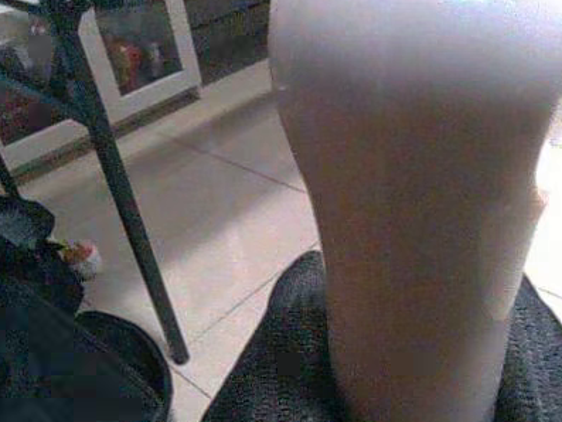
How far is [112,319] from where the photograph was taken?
0.929 meters

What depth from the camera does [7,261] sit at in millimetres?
931

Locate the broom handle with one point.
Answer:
[431,183]

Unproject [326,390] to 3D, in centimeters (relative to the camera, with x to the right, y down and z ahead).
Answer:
(0.5, 1.9, 6.0)

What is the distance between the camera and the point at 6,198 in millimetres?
1114

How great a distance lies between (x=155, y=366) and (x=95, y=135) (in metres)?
0.351

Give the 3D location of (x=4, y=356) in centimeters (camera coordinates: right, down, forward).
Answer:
(-32.5, 17.4, 72.2)

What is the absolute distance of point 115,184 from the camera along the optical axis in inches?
31.00

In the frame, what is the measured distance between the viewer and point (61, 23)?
2.209 feet

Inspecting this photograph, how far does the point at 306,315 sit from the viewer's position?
6.8cm

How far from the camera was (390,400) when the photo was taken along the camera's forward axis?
2.25 inches

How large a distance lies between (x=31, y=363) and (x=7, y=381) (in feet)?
0.104

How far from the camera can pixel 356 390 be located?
6.0 centimetres

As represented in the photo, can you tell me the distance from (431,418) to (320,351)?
1.4 cm

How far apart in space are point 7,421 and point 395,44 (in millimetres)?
672
